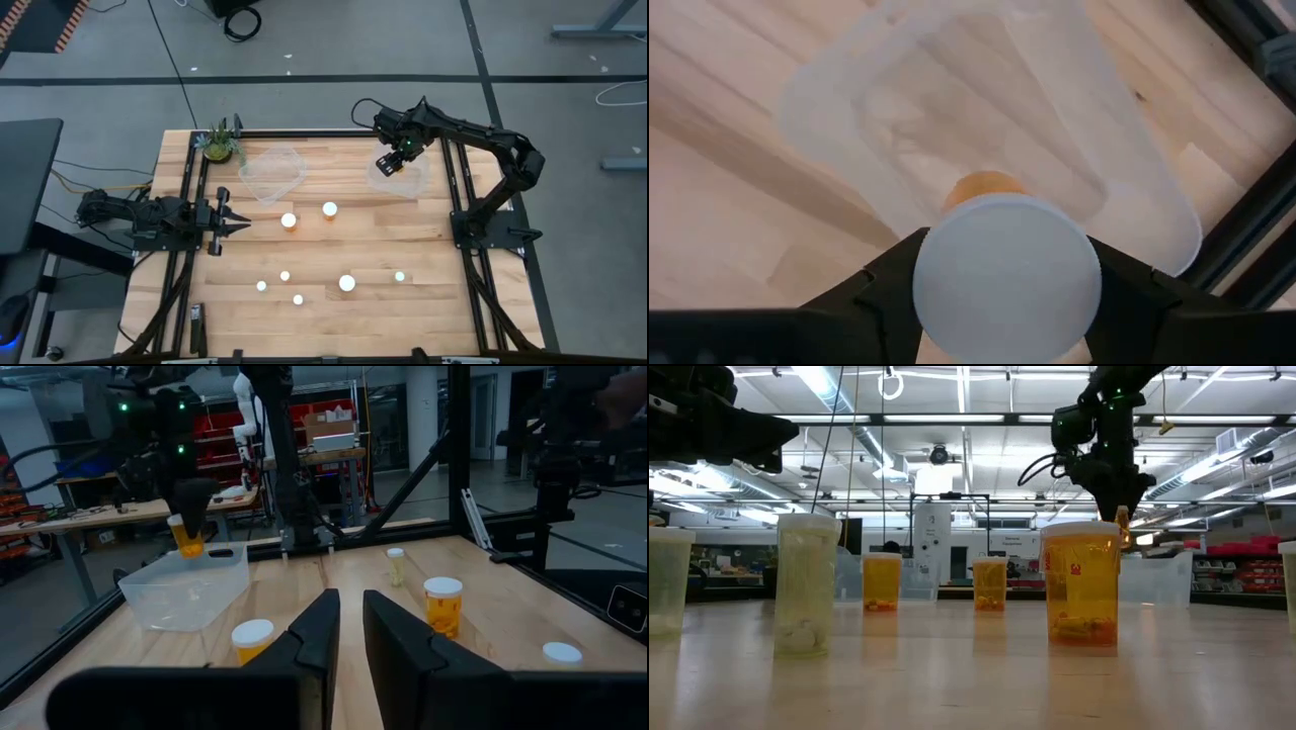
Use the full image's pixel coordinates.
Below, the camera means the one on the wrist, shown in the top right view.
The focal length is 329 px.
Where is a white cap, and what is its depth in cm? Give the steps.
Pixel: (1005, 265)
Endpoints: (926, 233), (1086, 331)
Size in the image = √((1086 - 926)² + (331 - 233)²) = 188 px
True size ≈ 4.5 cm
Depth = focal length · true size / size in the image = 329 · 4.5 / 188 = 7.9 cm
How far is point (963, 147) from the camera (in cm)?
23.1
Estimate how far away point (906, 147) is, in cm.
22.8
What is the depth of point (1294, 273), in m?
0.26
